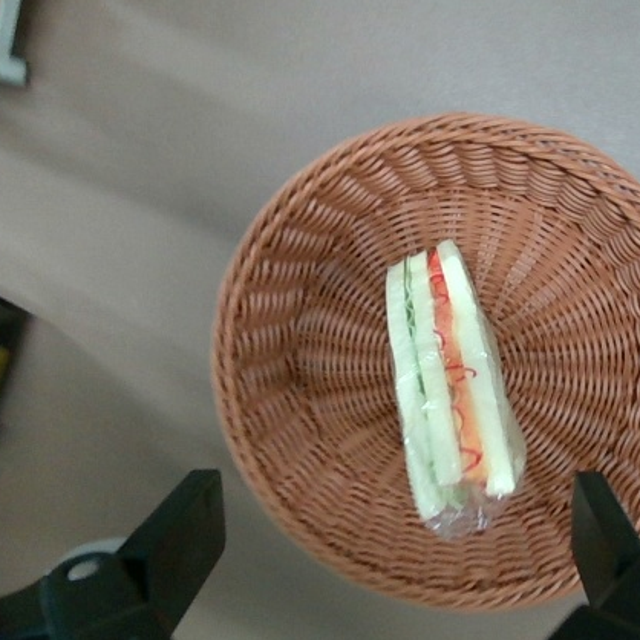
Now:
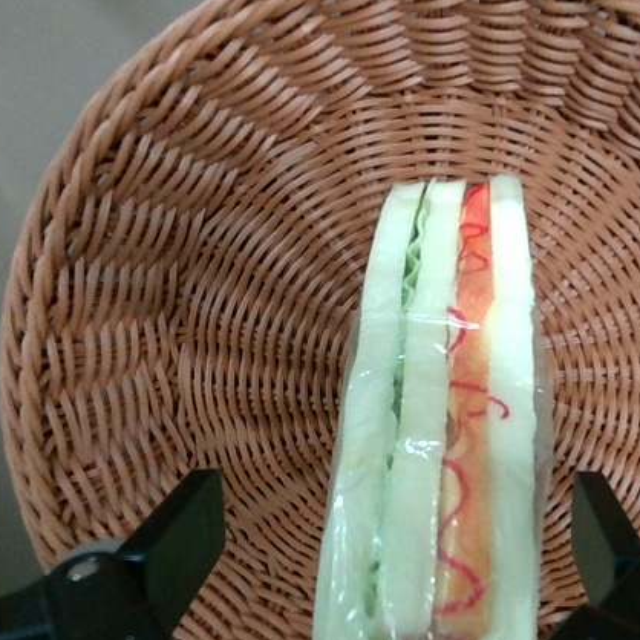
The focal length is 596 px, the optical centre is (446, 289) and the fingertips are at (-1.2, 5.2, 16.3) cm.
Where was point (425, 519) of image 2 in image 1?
[448, 436]
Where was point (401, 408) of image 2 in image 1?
[424, 389]
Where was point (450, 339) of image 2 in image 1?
[439, 346]
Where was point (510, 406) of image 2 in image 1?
[476, 370]
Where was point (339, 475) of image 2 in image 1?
[403, 428]
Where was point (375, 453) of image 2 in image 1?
[417, 414]
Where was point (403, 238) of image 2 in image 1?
[401, 299]
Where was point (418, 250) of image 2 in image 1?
[411, 303]
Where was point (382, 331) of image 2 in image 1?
[404, 354]
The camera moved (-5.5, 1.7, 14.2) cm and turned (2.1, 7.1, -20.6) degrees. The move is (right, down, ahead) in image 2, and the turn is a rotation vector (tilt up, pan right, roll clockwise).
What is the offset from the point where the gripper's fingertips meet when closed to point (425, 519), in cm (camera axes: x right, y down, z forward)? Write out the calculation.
In image 1: (448, 436)
Lens distortion: small
Without the rotation = (448, 436) rotated by (-2.1, -7.1, 20.6) degrees = (318, 439)
Shift in x = 318 - 425 = -107 px
Pixels from centre = 318 - 446 = -128 px
Depth = (focal length * move right - pixels from centre * move ahead) / shift = (596 * (-5.5) - (-128) * 14.2) / (-107) = (-3278 - (-1817.6)) / (-107) = -1460.4 / (-107) = 13.6 cm
Right of the camera = (x - centre x) * depth / focal length = (425 - 446) * 13.6 / 596 = -0.5 cm
Down from the camera = (y - centre y) * depth / focal length = (519 - 289) * 13.6 / 596 = 5.2 cm
Offset = (right, down, depth) - fingertips = (-0.5, 5.2, 13.6) - (-1.2, 5.2, 16.3) = (0.7, 0.0, -2.7) cm
Would the fingertips close on that exact spot? maybe
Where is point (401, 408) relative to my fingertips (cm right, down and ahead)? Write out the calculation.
In image 1: (424, 389)
Lens distortion: small
Without the rotation = (424, 389) rotated by (-2.1, -7.1, 20.6) degrees = (312, 385)
Shift in x = 312 - 401 = -89 px
Pixels from centre = 312 - 446 = -134 px
Depth = (focal length * move right - pixels from centre * move ahead) / shift = (596 * (-5.5) - (-134) * 14.2) / (-89) = (-3278 - (-1902.8)) / (-89) = -1375.2 / (-89) = 15.5 cm
Right of the camera = (x - centre x) * depth / focal length = (401 - 446) * 15.5 / 596 = -1.2 cm
Down from the camera = (y - centre y) * depth / focal length = (408 - 289) * 15.5 / 596 = 3.1 cm
Offset = (right, down, depth) - fingertips = (-1.2, 3.1, 15.5) - (-1.2, 5.2, 16.3) = (0.0, -2.1, -0.8) cm
Would the fingertips close on that exact spot? no
